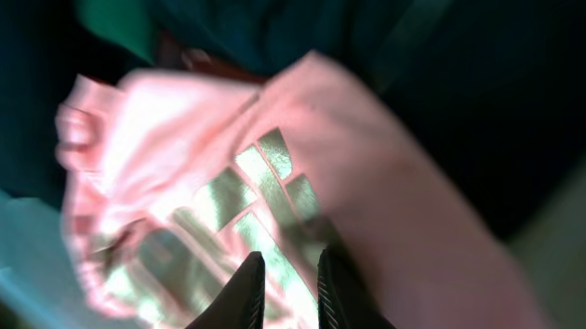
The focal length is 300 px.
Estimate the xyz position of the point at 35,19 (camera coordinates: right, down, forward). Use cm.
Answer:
(-11.5, -6.5, 13.4)

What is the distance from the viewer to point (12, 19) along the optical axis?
130 mm

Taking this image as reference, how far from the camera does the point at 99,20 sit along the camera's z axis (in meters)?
0.137

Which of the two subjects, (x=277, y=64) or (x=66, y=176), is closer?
(x=277, y=64)

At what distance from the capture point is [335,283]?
0.070 meters

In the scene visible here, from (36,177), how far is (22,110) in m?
0.037

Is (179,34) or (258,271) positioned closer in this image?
(258,271)

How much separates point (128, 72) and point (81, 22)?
0.102ft

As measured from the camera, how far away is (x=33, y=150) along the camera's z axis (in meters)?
0.154

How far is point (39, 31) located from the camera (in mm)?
136

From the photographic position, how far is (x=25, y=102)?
144mm

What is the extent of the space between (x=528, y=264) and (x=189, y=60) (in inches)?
6.06

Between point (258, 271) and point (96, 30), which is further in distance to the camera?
point (96, 30)

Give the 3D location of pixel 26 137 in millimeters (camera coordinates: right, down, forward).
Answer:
(-135, -14, 151)

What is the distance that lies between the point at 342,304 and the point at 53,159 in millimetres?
168

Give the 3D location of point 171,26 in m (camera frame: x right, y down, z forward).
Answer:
(-0.051, -0.058, 0.125)

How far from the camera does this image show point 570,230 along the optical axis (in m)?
0.105

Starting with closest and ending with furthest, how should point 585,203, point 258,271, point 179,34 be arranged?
point 258,271 < point 585,203 < point 179,34

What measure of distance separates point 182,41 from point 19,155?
11.0 cm

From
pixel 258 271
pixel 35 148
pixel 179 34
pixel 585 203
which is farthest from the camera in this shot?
pixel 35 148

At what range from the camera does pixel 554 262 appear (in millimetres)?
106

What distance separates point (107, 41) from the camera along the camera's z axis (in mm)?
141
